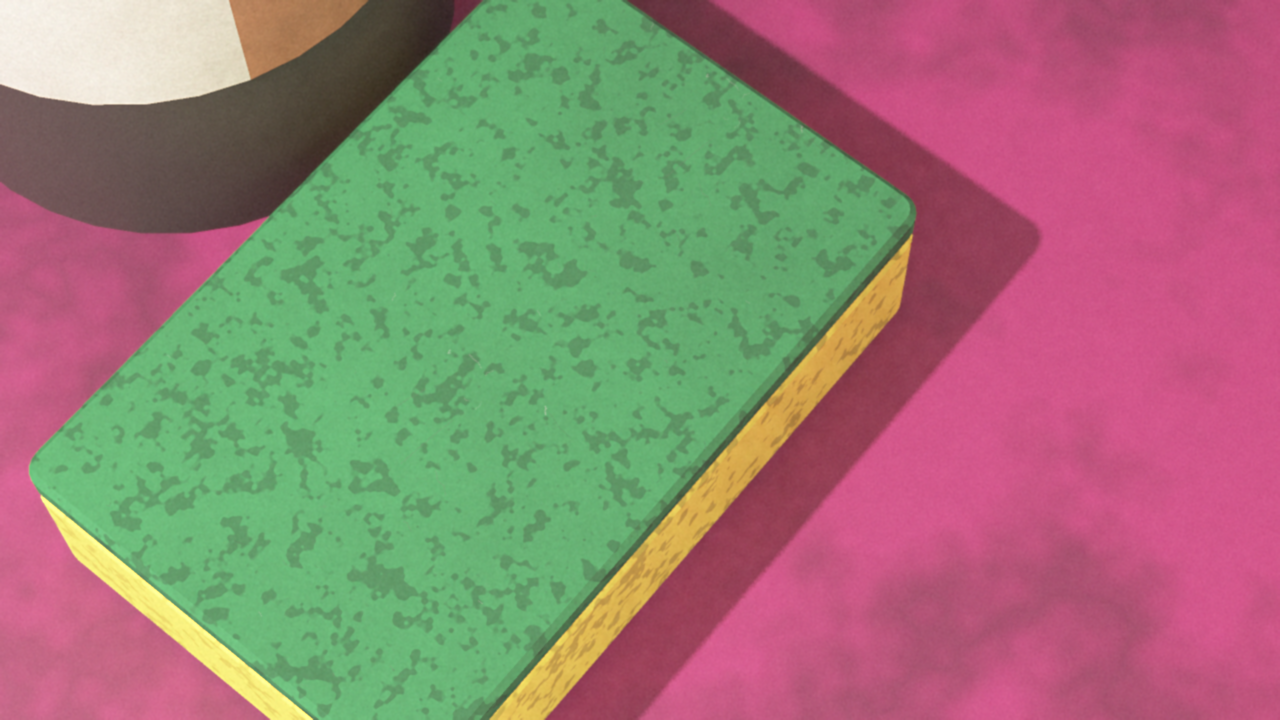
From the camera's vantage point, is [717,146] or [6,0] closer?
[6,0]

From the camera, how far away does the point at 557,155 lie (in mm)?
383

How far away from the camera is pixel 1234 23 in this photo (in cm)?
42.8

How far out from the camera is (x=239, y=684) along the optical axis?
374 mm

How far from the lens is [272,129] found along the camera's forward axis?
394mm

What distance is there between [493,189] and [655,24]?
36mm

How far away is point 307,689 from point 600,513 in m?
0.046

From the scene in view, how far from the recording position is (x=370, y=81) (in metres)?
0.402

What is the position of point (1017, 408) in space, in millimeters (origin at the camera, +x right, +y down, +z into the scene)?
(57, 7, 400)

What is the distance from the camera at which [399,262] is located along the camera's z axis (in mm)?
376

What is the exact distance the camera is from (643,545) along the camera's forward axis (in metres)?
0.366

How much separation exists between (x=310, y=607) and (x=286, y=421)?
28 millimetres

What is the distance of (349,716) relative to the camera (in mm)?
348

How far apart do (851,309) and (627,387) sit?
3.7 centimetres

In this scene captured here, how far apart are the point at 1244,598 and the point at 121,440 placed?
6.43 inches

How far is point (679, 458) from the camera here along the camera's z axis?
36.3cm

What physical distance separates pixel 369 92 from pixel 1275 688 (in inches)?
6.35

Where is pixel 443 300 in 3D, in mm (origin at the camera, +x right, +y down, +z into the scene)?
(-28, -8, 374)

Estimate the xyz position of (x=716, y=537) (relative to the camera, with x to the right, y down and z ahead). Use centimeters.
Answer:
(1.1, 2.6, 39.2)

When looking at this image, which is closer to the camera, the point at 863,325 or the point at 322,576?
the point at 322,576
